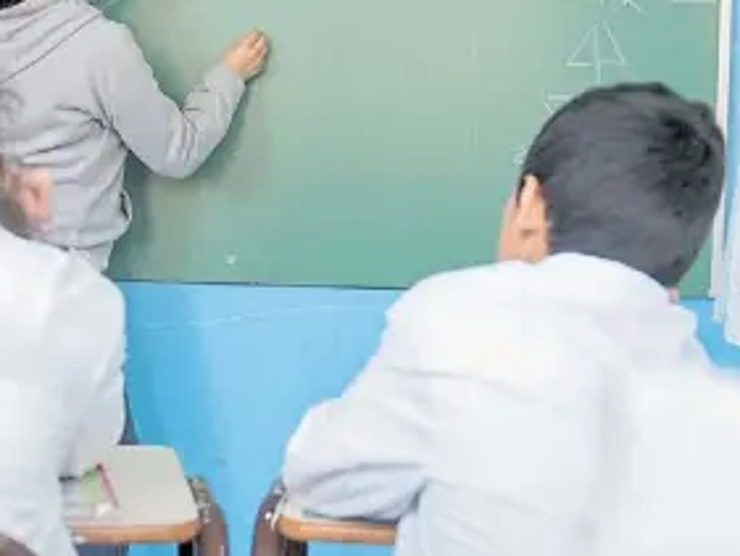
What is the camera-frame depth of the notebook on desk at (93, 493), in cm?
201.3
